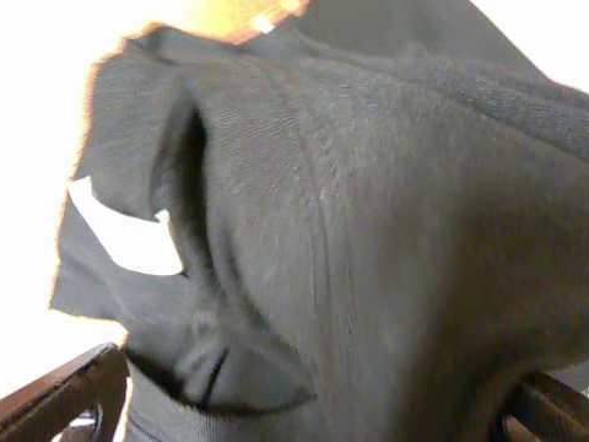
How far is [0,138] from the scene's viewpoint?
32.0 cm

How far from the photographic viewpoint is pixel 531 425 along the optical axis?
0.071m

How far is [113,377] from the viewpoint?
90mm

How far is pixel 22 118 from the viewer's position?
0.320 meters

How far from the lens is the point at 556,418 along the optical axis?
0.064 metres

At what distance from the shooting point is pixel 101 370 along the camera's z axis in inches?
3.31

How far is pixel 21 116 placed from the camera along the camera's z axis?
31.8 cm

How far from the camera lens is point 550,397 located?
0.066 metres

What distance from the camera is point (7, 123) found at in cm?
32.0
